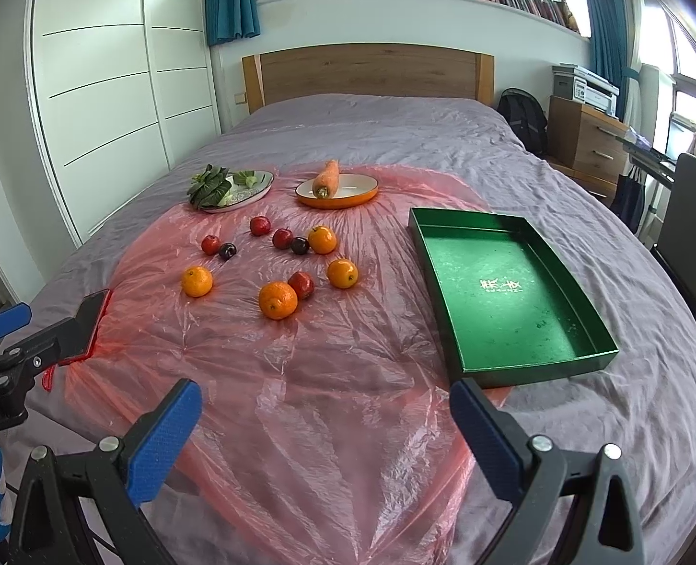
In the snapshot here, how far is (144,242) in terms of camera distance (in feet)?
1.492

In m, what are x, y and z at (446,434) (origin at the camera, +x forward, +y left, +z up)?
(0.200, -0.079, -0.117)

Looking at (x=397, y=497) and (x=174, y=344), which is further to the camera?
(x=174, y=344)

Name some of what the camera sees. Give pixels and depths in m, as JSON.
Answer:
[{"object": "pink sheet", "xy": [334, 405], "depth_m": 0.240}]

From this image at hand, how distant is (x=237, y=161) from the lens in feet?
2.693

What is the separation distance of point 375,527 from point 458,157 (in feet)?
3.057

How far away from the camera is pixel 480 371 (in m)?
0.225

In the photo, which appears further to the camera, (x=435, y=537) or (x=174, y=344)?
(x=174, y=344)

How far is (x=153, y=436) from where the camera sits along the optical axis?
64 millimetres

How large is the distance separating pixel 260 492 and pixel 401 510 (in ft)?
0.354

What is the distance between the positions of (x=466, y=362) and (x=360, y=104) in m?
1.425

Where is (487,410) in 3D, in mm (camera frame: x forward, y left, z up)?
(82, -46, -41)

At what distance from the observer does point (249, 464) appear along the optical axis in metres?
0.195

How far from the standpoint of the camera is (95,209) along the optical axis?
2.752 ft

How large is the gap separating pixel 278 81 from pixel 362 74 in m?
0.531

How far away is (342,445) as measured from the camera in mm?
208

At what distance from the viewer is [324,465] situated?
195 mm

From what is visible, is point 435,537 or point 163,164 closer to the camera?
point 435,537
